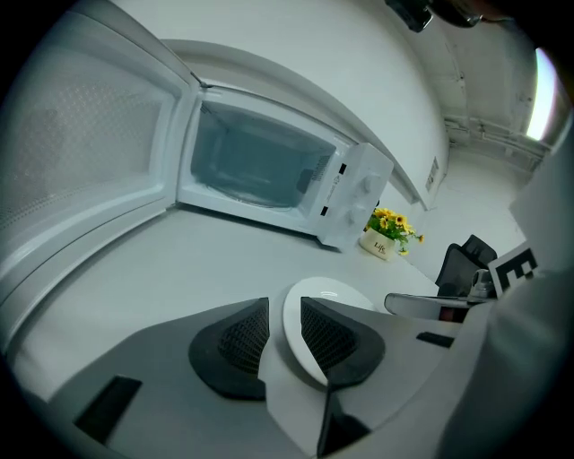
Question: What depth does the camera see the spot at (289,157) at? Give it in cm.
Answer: Approximately 47.1 cm

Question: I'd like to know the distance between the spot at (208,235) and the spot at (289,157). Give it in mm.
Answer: Approximately 411 mm

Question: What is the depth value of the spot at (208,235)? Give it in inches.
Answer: Approximately 8.4 in

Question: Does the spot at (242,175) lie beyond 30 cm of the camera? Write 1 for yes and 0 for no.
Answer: 1

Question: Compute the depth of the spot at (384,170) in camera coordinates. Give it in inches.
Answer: Approximately 9.7 in

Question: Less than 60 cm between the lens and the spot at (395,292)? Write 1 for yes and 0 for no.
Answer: 1

